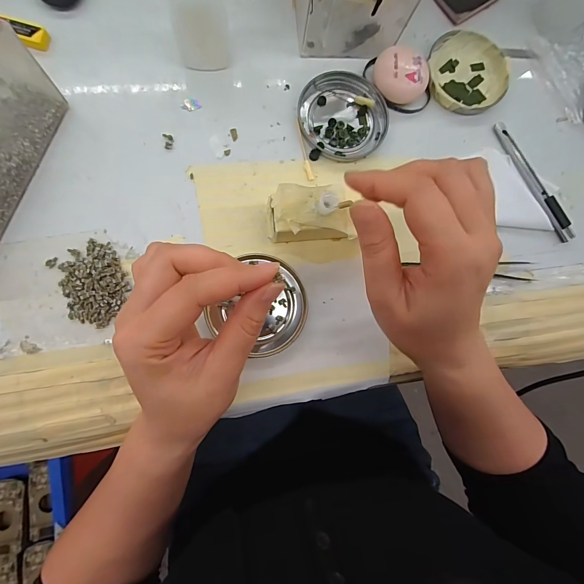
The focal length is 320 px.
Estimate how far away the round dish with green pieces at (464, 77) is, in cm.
30.2
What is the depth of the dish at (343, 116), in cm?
28.6
